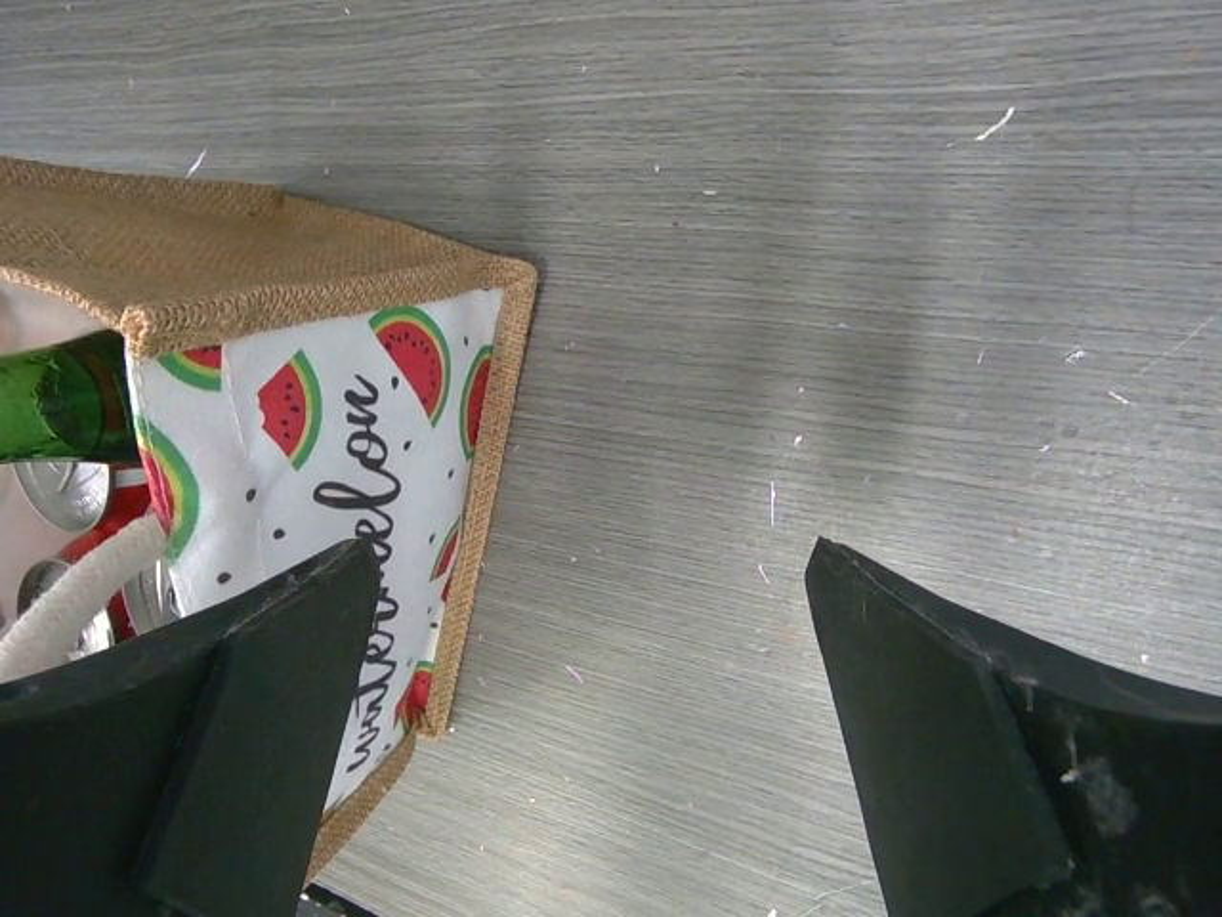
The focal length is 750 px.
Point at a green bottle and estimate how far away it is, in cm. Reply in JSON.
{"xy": [65, 405], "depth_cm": 18.4}
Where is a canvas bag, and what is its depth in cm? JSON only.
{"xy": [308, 314], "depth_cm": 20.0}
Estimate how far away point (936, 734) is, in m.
0.094
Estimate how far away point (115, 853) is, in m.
0.072
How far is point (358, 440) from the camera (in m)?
0.231
